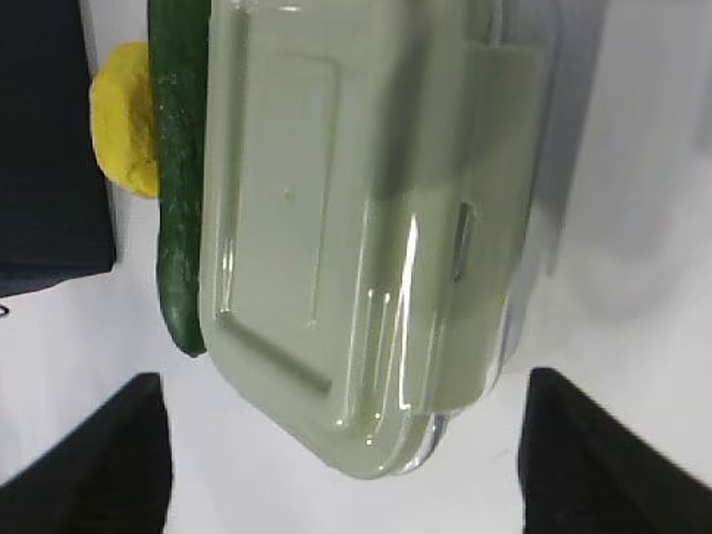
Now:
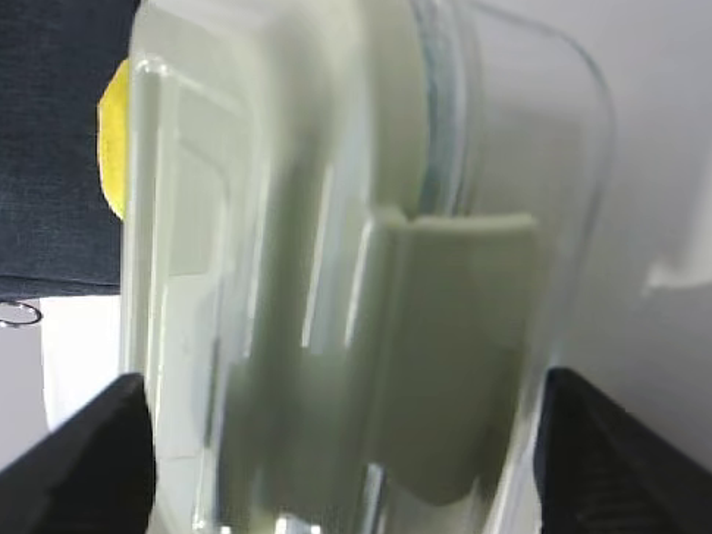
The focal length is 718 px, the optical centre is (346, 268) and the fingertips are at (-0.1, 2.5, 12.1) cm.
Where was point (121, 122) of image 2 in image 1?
[118, 98]
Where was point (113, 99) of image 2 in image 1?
[108, 81]
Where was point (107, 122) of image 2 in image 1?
[101, 102]
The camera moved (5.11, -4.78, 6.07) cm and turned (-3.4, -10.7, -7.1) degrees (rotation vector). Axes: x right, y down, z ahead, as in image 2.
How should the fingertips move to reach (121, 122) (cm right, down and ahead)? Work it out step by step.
Match in image 1: (118, 98)
Lens distortion: small
Corrected for the turn = (118, 98) rotated by (3.4, 10.7, 7.1) degrees = (281, 41)
Parallax in x = 281 - 121 = 160 px
Pixels from centre = 281 - 346 = -65 px
Depth = (focal length · move right - pixels from centre · move ahead) / parallax = (718 · 5.11 - (-65) · 6.07) / 160 = (3668.98 - (-394.55)) / 160 = 4063.53 / 160 = 25.4 cm
Right of the camera = (x - centre x) · depth / focal length = (121 - 346) · 25.4 / 718 = -8.0 cm
Down from the camera = (y - centre y) · depth / focal length = (122 - 268) · 25.4 / 718 = -5.2 cm
From the fingertips = (right, down, depth) - fingertips = (-8.0, -5.2, 25.4) - (-0.1, 2.5, 12.1) = (-7.9, -7.7, 13.3) cm
Between the fingers? no
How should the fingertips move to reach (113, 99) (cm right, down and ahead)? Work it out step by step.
Match in image 1: (108, 81)
Lens distortion: small
Corrected for the turn = (108, 81) rotated by (3.4, 10.7, 7.1) degrees = (273, 24)
Parallax in x = 273 - 113 = 160 px
Pixels from centre = 273 - 346 = -73 px
Depth = (focal length · move right - pixels from centre · move ahead) / parallax = (718 · 5.11 - (-73) · 6.07) / 160 = (3668.98 - (-443.11)) / 160 = 4112.09 / 160 = 25.7 cm
Right of the camera = (x - centre x) · depth / focal length = (113 - 346) · 25.7 / 718 = -8.3 cm
Down from the camera = (y - centre y) · depth / focal length = (99 - 268) · 25.7 / 718 = -6.0 cm
From the fingertips = (right, down, depth) - fingertips = (-8.3, -6.0, 25.7) - (-0.1, 2.5, 12.1) = (-8.2, -8.5, 13.6) cm
Between the fingers? no
